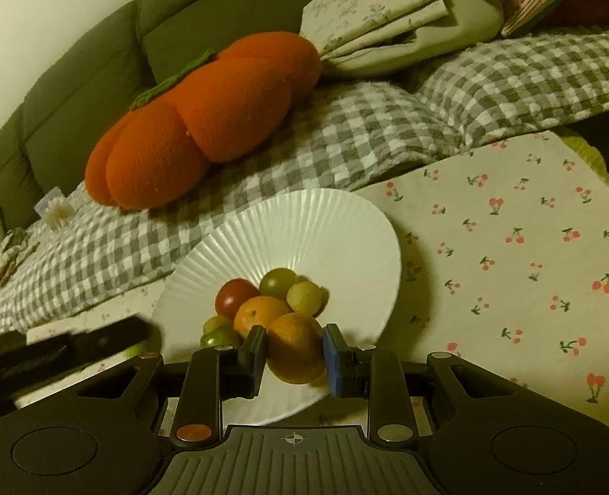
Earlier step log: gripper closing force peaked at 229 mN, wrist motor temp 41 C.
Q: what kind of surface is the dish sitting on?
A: cream cloth with cherry print
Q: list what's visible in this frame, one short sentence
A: A black gripper holds a round orange fruit over a white plate of small red, green and orange fruits, with an orange pumpkin-shaped cushion, checked fabric and folded cloth behind.
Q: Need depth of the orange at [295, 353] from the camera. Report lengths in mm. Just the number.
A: 128
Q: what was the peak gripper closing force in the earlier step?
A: 229 mN
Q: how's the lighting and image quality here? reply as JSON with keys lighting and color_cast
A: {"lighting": "dim", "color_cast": "yellowish"}
